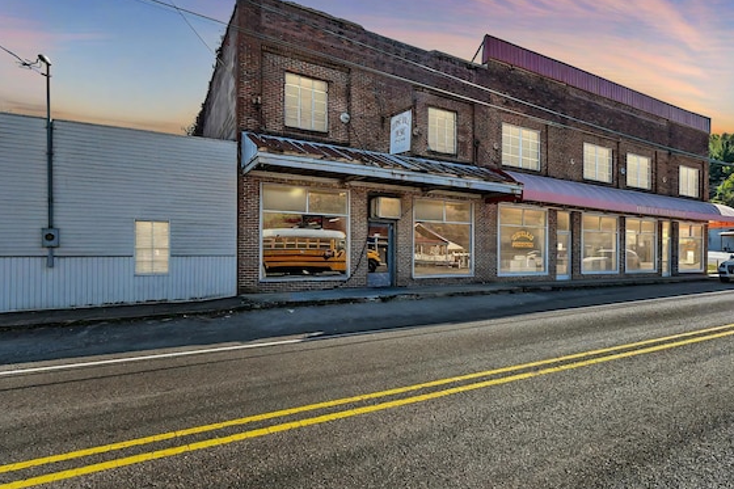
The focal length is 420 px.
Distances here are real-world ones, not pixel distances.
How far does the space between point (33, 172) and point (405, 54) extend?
12006mm

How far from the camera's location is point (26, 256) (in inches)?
420

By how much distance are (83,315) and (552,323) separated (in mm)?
10547

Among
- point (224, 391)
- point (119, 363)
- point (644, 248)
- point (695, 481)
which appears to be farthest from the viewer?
point (644, 248)

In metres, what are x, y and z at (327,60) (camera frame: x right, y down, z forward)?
(-1.34, -6.22, 14.32)

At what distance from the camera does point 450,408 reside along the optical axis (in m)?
4.36

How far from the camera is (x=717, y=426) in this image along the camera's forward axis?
3.89 metres

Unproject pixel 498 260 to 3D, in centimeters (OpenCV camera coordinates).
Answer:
(558, 66, 1760)

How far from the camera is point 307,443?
3631mm

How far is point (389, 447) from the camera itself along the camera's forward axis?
11.6 feet

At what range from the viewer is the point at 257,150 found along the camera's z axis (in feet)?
37.1

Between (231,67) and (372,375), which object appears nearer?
(372,375)

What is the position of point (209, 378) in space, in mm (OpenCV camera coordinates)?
(-2014, 1711, 5509)

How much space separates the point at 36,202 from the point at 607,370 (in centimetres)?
1285

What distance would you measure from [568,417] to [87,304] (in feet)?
38.0

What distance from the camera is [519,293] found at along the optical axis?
15.3 m

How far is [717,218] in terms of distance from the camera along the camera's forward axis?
2404 centimetres

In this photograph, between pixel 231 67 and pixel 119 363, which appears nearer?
pixel 119 363

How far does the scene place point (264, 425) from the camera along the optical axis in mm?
4019

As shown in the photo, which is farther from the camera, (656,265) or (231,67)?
(656,265)

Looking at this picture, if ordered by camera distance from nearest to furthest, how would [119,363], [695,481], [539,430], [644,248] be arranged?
[695,481] < [539,430] < [119,363] < [644,248]

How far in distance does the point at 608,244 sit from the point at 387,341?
60.5 ft

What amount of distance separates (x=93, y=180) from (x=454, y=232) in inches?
472
